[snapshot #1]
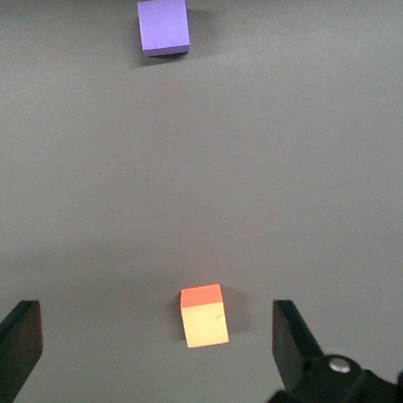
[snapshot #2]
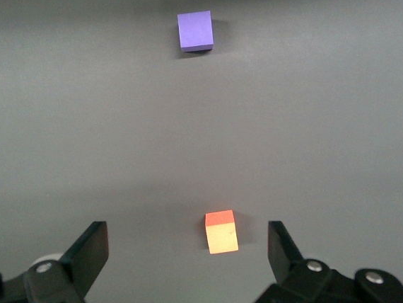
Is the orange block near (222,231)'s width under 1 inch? no
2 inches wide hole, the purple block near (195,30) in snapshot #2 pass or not no
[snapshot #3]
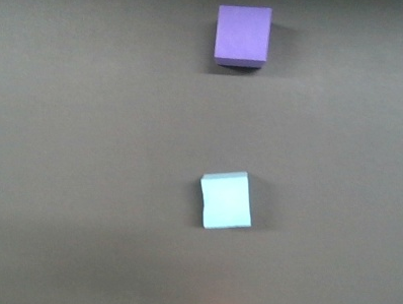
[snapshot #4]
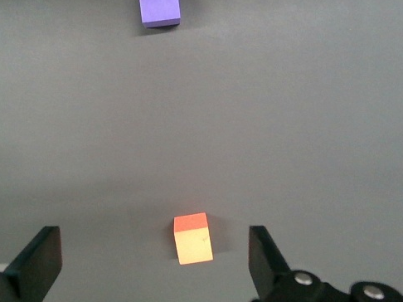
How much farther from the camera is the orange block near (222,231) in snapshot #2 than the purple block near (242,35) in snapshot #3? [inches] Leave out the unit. 3.9
